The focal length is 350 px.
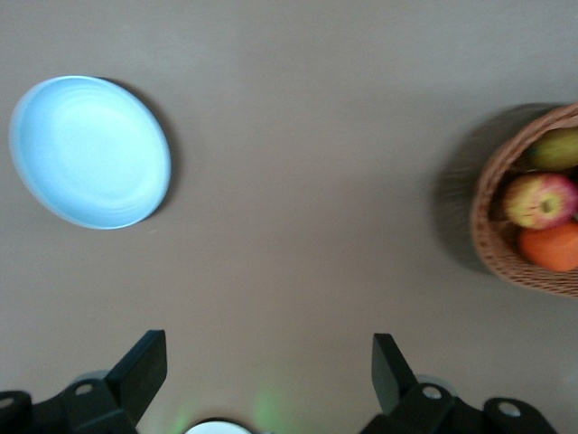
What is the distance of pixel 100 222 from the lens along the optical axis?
1.602ft

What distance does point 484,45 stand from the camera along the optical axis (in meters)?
0.411

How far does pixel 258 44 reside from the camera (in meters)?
0.418

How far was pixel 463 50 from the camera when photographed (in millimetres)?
414

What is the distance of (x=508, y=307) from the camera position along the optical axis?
547 mm

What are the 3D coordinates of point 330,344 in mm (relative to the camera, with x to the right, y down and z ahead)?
(65, 207, 582)

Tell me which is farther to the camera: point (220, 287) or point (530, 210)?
point (220, 287)

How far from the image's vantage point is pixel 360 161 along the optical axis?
1.532 ft

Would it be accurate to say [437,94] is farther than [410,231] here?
No

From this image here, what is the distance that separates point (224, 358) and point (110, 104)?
1.412 ft

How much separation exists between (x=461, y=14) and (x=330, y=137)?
0.202m

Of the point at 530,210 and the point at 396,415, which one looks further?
the point at 530,210

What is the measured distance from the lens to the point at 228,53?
42.2 cm

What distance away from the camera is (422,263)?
0.522m

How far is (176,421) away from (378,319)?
1.427 ft

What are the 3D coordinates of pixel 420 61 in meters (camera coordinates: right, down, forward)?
(0.155, -0.192, 0.420)

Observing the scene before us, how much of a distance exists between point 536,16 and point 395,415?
0.491 metres

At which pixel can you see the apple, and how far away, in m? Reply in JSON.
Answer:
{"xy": [538, 200], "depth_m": 0.403}
